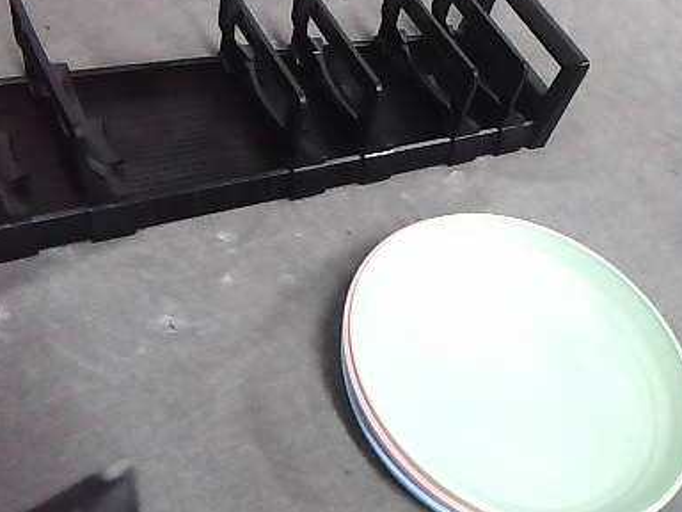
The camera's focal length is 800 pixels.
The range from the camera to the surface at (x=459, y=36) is 62.1 centimeters.
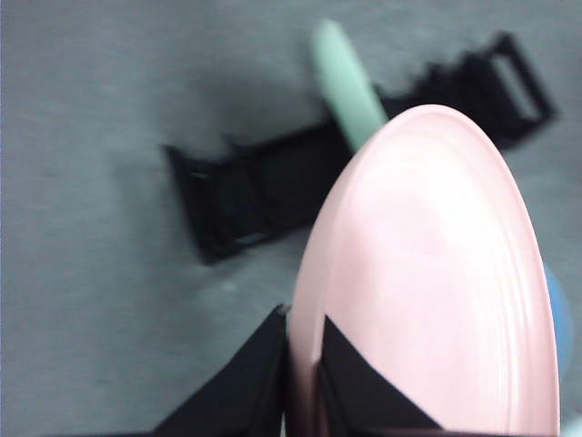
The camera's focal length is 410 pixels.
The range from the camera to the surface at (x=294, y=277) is 46.5 centimeters.
